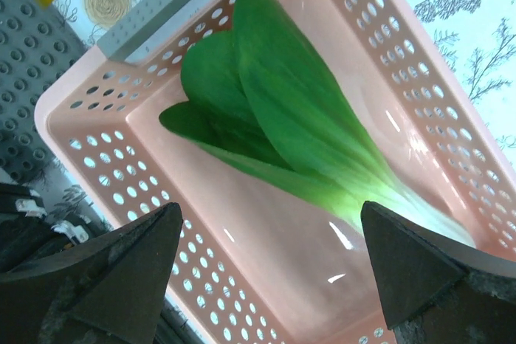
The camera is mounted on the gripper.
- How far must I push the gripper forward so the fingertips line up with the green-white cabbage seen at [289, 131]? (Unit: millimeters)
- Approximately 55 mm.
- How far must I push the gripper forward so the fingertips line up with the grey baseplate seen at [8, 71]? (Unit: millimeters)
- Approximately 138 mm.
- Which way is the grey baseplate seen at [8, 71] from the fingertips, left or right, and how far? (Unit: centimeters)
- 20.8 cm left, more or less.
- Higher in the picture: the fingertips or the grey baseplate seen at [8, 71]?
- In the picture, the grey baseplate seen at [8, 71] appears higher than the fingertips.
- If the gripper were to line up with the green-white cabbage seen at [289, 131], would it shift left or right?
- The green-white cabbage seen at [289, 131]? right.
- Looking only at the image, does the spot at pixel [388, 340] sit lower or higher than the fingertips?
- In the image, the spot at pixel [388, 340] appears lower than the fingertips.
